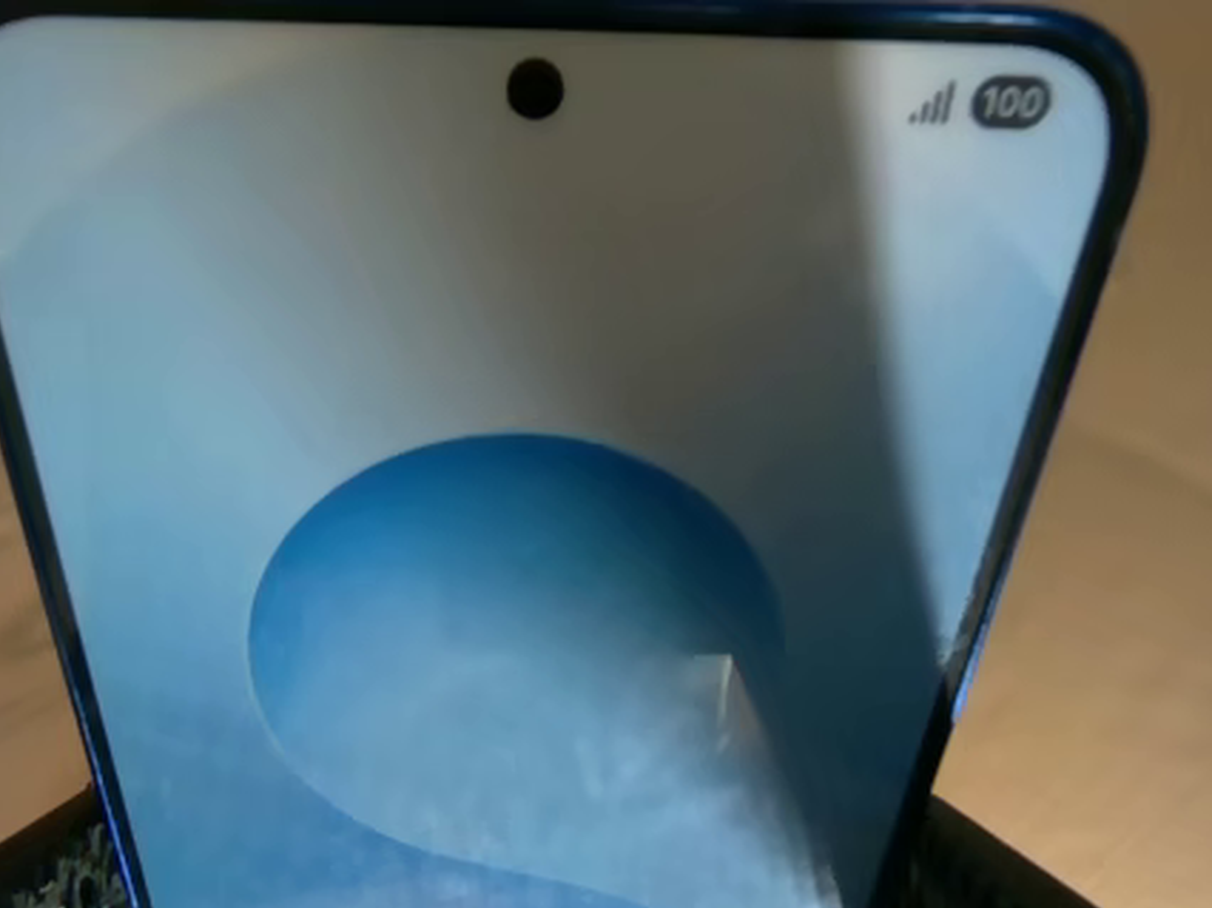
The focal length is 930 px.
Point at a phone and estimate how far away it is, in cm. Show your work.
Location: (527, 317)
Opposite edges: (21, 512), (1019, 512)
Size in pixels = 1019 − 21 = 998 px
True size ≈ 7.7 cm
Distance = focal length × true size ÷ size in pixels = 930 × 7.7 ÷ 998 = 7.2 cm
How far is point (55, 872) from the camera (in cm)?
7.7
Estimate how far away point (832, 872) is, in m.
0.087
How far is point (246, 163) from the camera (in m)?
0.061
